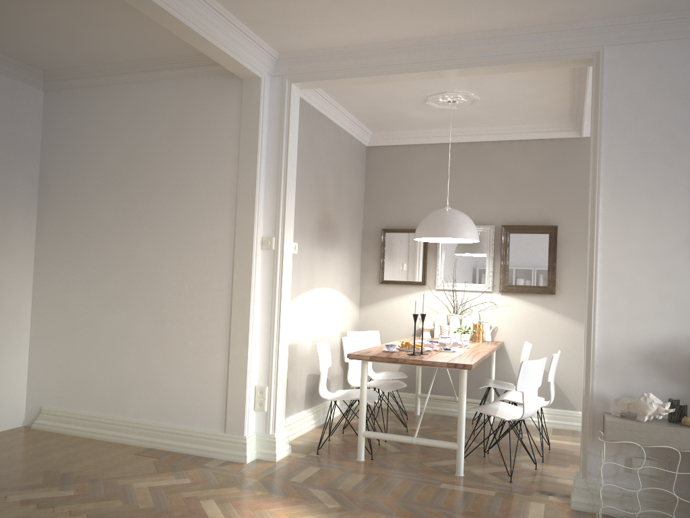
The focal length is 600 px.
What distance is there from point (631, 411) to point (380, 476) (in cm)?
157

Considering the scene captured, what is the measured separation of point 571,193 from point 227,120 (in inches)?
127

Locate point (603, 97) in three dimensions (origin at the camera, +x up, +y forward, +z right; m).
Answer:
(0.99, 3.46, 1.50)

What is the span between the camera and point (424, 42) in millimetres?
3768

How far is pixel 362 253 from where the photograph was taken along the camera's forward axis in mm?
6190

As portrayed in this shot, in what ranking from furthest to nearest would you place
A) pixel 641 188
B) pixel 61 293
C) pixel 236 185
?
pixel 61 293 > pixel 236 185 > pixel 641 188

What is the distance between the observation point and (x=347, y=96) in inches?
195

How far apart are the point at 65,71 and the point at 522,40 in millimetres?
3389

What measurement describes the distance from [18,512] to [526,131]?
4.94m

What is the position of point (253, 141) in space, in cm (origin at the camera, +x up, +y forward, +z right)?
(87, 410, -63)

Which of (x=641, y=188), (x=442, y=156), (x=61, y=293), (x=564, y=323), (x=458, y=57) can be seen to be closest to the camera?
(x=641, y=188)

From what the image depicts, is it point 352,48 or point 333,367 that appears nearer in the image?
point 352,48

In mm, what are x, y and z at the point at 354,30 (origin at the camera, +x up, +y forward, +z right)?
(1465, 3686, 56)

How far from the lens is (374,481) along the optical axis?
3739 millimetres

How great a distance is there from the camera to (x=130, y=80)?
4.48 m

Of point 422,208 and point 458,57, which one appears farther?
point 422,208

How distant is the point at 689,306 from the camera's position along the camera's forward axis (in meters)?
3.27

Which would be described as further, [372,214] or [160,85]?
[372,214]

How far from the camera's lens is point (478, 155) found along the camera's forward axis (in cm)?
582

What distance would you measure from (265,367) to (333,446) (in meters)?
0.87

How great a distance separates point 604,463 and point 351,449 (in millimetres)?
1895

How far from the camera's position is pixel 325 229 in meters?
5.26

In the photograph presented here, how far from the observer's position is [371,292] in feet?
20.1
